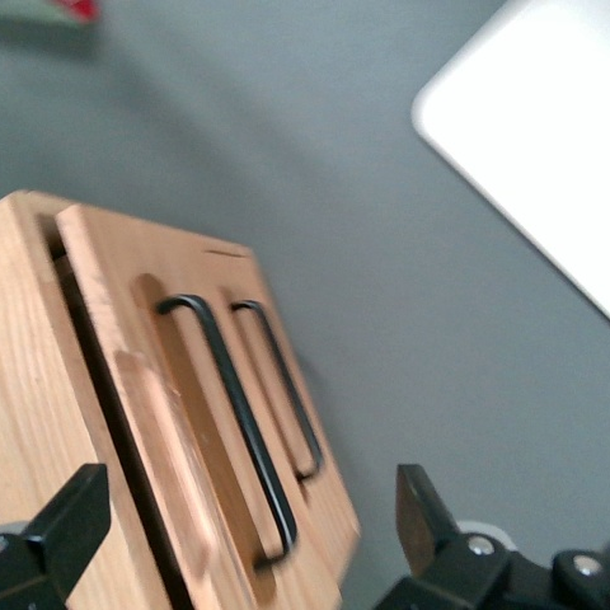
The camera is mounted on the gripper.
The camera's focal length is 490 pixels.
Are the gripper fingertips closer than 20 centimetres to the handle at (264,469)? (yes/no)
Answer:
yes
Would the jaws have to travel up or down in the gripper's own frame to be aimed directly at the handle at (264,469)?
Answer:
down
